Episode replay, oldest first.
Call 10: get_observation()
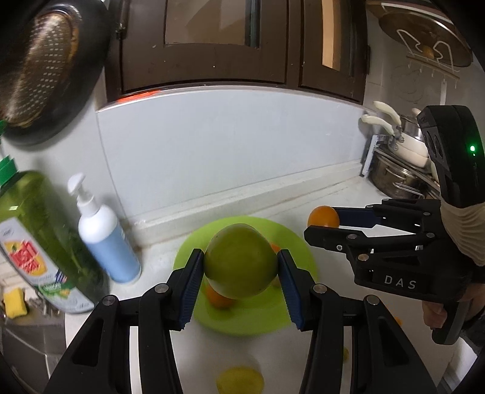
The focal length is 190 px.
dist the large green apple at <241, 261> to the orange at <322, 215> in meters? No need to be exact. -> 0.10
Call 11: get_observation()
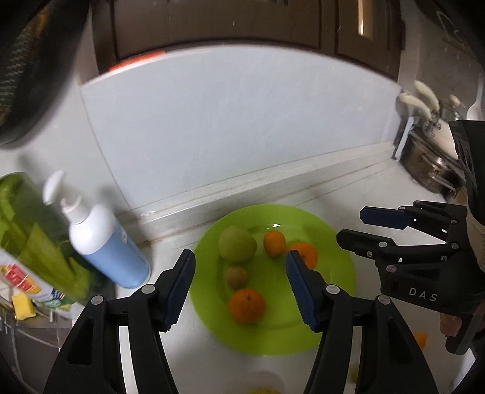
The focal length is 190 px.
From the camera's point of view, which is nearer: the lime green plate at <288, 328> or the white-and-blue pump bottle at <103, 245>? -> white-and-blue pump bottle
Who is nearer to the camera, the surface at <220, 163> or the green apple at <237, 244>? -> green apple at <237, 244>
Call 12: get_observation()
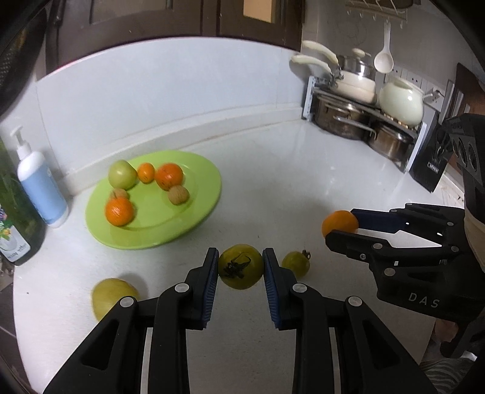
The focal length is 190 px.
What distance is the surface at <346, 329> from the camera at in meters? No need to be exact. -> 0.05
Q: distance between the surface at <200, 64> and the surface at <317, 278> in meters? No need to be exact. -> 0.43
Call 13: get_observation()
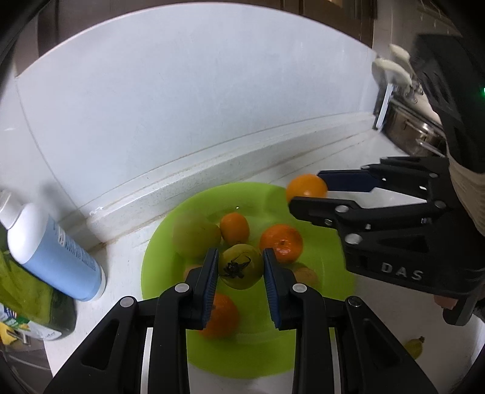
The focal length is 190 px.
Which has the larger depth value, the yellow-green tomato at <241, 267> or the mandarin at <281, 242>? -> mandarin
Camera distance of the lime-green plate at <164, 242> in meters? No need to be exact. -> 0.19
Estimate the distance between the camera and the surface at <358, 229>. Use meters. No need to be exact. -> 0.08
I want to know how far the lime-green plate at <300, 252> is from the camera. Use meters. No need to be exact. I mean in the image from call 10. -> 0.29
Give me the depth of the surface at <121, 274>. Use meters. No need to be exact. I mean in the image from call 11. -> 0.18
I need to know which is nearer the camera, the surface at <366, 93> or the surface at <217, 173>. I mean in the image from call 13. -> surface at <217, 173>
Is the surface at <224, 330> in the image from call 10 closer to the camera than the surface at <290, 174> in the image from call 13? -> Yes
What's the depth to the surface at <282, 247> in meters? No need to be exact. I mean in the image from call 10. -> 0.31
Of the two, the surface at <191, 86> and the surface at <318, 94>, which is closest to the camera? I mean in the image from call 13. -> surface at <191, 86>
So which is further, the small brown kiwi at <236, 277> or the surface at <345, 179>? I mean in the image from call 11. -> surface at <345, 179>
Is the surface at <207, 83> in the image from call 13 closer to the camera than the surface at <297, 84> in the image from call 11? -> Yes
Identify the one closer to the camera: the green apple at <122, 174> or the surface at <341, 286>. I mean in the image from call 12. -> surface at <341, 286>
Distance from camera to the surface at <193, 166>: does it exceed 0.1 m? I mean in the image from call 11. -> Yes
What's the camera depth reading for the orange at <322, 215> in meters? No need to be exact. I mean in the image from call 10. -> 0.16
